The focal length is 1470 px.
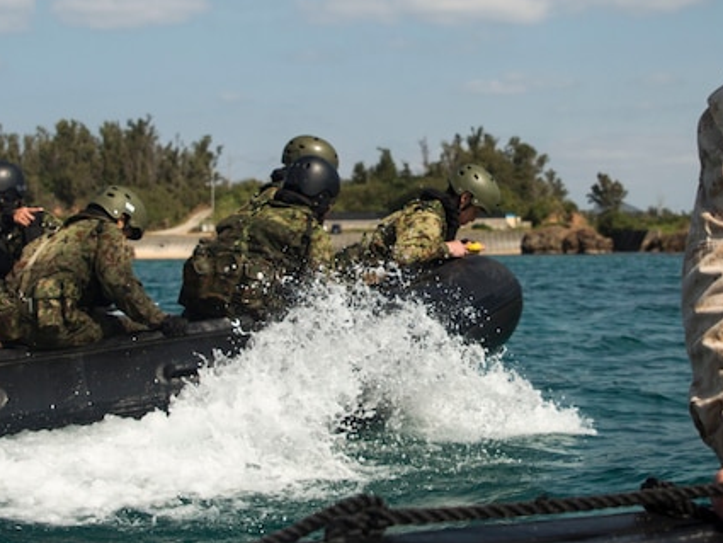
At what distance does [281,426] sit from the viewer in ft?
34.1

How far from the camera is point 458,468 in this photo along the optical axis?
9.59 metres

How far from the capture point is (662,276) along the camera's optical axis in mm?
43748

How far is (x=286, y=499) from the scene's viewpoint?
8.59 metres

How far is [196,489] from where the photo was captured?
8806 millimetres

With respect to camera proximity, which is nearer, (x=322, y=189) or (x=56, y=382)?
(x=56, y=382)

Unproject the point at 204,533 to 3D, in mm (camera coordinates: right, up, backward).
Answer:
(-821, -1374, -7642)

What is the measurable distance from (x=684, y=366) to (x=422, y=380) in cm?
550

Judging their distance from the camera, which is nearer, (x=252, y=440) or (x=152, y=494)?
(x=152, y=494)

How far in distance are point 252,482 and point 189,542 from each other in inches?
64.3

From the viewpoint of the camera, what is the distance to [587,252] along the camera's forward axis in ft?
225

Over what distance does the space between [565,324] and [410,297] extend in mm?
11701

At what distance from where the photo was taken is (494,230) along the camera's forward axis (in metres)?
73.2

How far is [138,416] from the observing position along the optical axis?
10.3 m

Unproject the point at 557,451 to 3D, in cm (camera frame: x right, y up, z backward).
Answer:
(135, -125, -1015)

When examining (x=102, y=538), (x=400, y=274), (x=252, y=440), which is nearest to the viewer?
(x=102, y=538)

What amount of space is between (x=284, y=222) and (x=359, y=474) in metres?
3.02

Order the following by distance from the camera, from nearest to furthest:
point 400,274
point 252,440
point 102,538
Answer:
point 102,538
point 252,440
point 400,274

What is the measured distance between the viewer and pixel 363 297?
11681 millimetres

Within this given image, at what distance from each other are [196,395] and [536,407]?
9.58 ft

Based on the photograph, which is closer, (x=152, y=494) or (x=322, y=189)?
(x=152, y=494)

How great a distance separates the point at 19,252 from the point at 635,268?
40.5 m

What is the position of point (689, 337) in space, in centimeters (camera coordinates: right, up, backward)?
(68, -14, -306)
